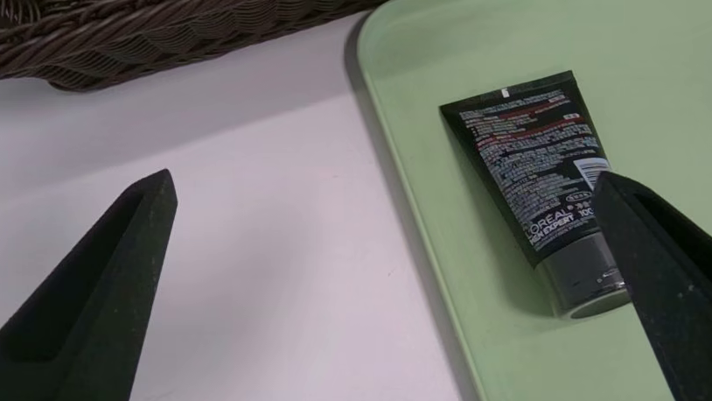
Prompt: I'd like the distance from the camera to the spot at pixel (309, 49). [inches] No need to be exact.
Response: approximately 13 in

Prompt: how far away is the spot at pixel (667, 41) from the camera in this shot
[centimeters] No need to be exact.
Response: approximately 33 cm

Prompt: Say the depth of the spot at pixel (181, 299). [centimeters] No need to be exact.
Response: approximately 30 cm

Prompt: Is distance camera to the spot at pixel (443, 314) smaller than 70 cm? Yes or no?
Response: yes

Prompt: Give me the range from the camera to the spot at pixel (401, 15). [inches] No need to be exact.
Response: approximately 13 in

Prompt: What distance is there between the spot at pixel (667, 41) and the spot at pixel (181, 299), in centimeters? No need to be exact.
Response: approximately 31 cm

